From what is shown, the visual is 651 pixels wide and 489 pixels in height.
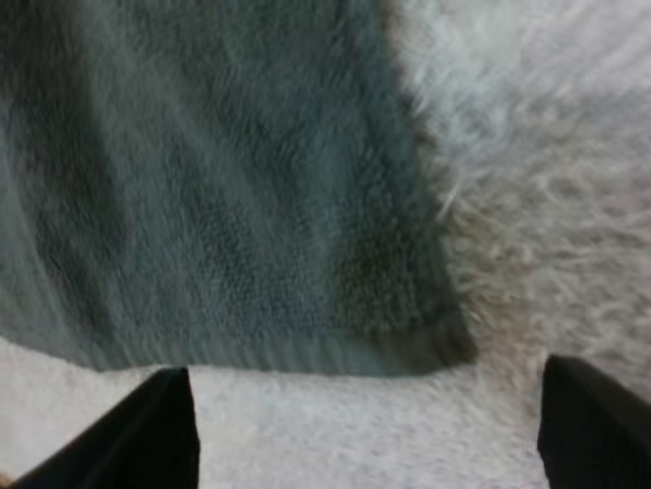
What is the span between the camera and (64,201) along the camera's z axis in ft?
0.729

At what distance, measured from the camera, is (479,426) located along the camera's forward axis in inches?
5.98

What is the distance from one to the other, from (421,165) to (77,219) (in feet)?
0.456

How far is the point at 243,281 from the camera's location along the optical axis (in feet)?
0.606

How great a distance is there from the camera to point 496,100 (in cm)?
12.3

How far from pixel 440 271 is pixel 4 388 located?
0.315 m

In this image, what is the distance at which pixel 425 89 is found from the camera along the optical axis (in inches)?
5.21

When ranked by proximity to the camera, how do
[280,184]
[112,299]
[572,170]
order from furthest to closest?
[112,299] > [280,184] > [572,170]

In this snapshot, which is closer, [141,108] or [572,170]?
[572,170]

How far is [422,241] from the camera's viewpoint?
0.470 ft

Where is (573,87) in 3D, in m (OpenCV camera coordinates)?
(0.044, -0.030, 0.113)

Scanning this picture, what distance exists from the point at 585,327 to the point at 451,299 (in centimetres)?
3.0

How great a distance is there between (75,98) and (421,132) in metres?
0.127

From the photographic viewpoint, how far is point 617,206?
114 millimetres

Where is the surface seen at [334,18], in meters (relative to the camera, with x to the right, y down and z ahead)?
(0.000, -0.051, 0.136)

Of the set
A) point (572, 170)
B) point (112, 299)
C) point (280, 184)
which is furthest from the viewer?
point (112, 299)

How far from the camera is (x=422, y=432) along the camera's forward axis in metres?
0.165

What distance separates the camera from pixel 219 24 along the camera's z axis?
15.6 cm

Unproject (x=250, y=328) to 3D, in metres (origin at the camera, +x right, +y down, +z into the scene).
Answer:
(-0.025, 0.023, 0.191)

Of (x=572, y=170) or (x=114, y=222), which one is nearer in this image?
(x=572, y=170)

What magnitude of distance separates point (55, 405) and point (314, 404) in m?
0.187

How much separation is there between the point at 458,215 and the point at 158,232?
0.356ft

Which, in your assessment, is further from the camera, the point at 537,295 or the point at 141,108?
the point at 141,108
